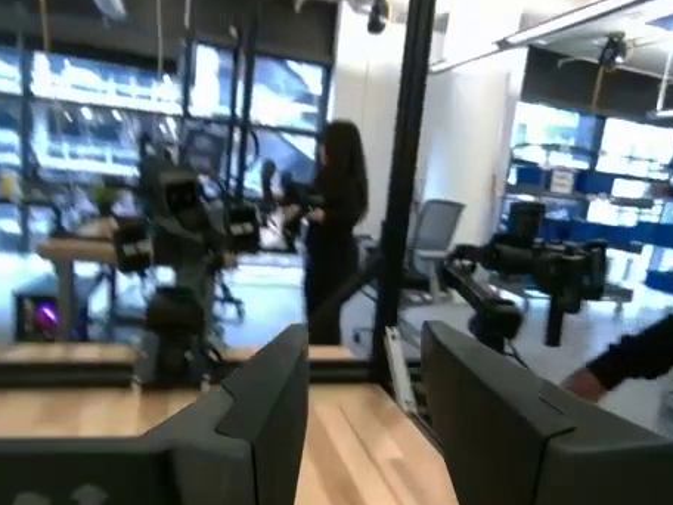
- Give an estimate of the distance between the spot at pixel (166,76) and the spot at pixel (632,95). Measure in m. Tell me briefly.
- From the spot at pixel (166,76) to the spot at pixel (632,95) it is 4.64 meters.
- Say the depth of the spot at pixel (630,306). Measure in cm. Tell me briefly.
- The z-distance from the camera to the spot at pixel (630,306) is 512 centimeters.
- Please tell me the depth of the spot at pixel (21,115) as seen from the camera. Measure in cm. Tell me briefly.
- From the lens, the spot at pixel (21,115) is about 396 centimeters away.
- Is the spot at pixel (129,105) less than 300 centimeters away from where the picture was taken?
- No.
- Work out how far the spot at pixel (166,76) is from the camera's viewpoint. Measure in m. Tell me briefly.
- The camera sees the spot at pixel (166,76) at a depth of 4.16 meters.
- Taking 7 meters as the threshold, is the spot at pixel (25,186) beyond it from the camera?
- No.
